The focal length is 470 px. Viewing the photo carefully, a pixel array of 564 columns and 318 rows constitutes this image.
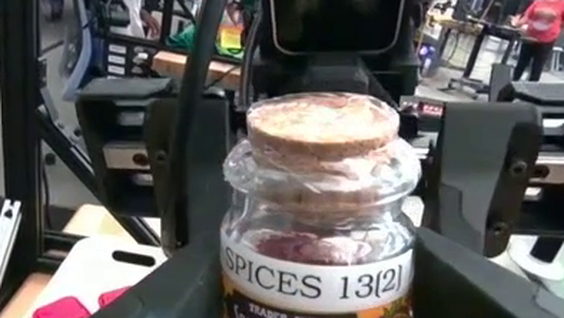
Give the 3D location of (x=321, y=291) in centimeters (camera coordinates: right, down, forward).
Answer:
(0.7, 2.4, 8.3)

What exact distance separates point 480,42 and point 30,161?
5111mm

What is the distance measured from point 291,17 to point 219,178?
6.2 centimetres

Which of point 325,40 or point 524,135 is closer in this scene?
point 524,135

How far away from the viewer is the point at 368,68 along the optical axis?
173 millimetres

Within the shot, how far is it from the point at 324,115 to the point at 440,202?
6.3 centimetres

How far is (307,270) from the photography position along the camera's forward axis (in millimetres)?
83

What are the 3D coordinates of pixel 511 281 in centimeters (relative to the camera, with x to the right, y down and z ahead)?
(3.9, 2.1, 7.9)

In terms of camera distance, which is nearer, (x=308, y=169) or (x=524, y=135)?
(x=308, y=169)

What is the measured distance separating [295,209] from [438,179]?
73mm

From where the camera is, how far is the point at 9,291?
577mm

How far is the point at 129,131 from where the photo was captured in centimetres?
17.7

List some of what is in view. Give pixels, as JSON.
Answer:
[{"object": "clear glass saffron jar", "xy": [318, 275]}]

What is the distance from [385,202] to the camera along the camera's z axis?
8.4cm

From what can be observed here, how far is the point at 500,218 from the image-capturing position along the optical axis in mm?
157

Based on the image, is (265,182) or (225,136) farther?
(225,136)

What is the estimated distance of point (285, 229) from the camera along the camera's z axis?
85 millimetres

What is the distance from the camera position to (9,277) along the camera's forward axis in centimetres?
58.0
